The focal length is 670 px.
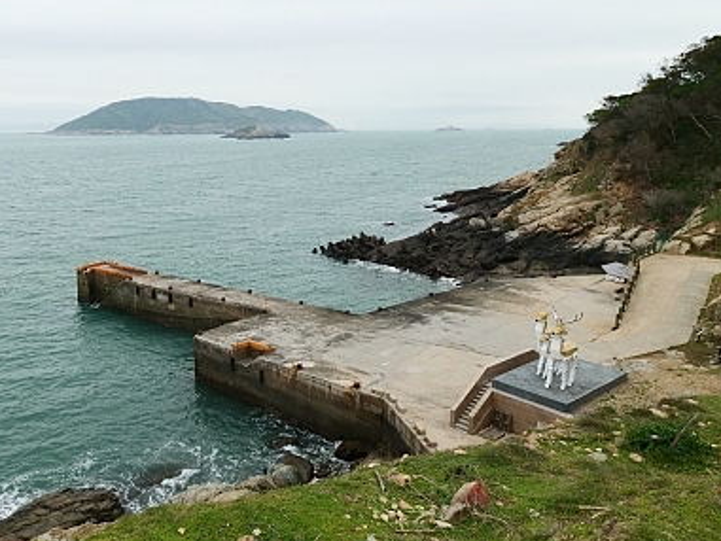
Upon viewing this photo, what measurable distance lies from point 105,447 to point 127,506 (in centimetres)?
433

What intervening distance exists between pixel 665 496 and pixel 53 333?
1245 inches

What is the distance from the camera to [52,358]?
3168 cm

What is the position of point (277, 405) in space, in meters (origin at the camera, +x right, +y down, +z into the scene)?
(-3.31, 5.20, 26.31)

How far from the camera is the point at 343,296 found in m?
43.6

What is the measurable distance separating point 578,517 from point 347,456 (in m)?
12.0

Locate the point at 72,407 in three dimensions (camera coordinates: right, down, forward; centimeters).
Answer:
(-1170, 557, 2654)

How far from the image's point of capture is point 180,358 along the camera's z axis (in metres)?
32.7

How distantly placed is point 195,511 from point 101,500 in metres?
8.35

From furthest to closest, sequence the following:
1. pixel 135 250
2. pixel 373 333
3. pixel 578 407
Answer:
1. pixel 135 250
2. pixel 373 333
3. pixel 578 407

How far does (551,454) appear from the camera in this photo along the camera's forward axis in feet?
50.3

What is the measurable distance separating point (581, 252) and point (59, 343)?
34742mm

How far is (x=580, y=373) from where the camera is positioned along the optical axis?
70.0ft

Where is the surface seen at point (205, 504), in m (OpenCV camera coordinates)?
(-3.07, 4.54, 13.26)

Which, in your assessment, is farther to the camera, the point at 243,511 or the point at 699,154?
the point at 699,154

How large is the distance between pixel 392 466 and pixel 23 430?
1637cm

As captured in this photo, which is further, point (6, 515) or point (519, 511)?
point (6, 515)

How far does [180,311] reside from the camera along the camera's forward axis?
1439 inches

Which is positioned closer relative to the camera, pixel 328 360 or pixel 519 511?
pixel 519 511

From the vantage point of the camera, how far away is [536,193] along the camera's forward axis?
65782 mm

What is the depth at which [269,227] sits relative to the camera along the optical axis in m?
67.4

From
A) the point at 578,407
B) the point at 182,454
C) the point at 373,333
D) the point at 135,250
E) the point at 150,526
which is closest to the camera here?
the point at 150,526

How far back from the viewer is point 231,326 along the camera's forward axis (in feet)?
101
